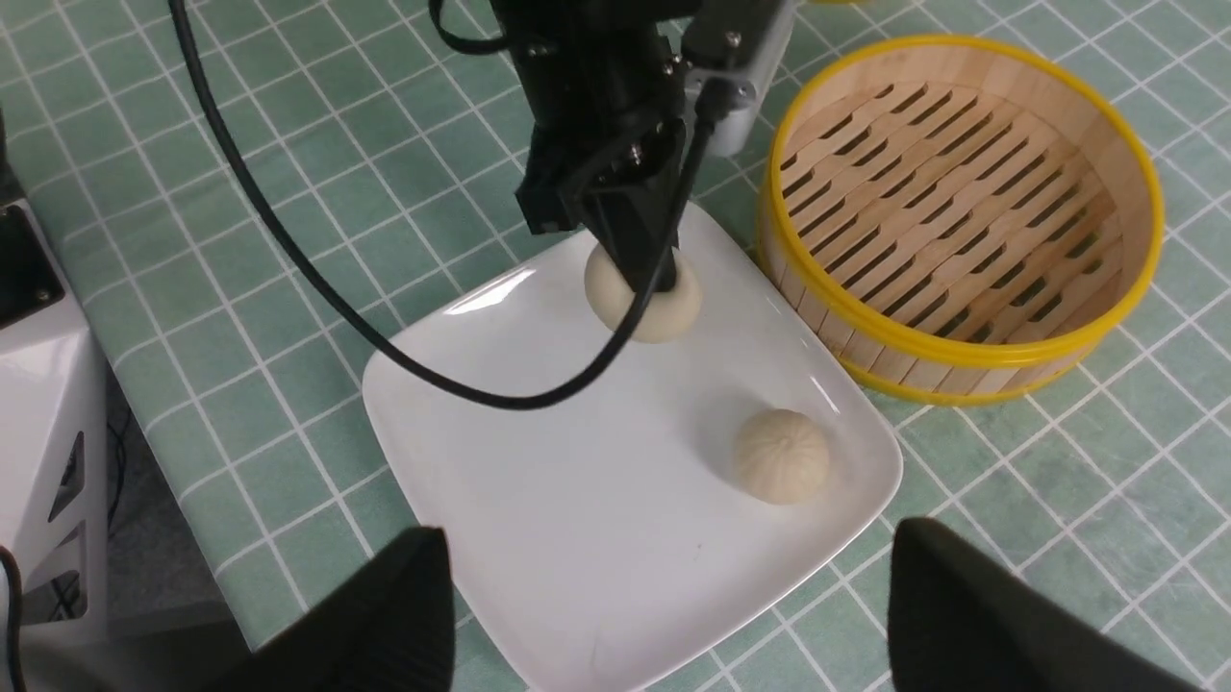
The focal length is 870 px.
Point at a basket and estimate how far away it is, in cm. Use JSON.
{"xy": [959, 219], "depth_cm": 54.7}
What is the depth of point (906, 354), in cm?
47.6
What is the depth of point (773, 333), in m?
0.527
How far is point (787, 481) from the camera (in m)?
0.461
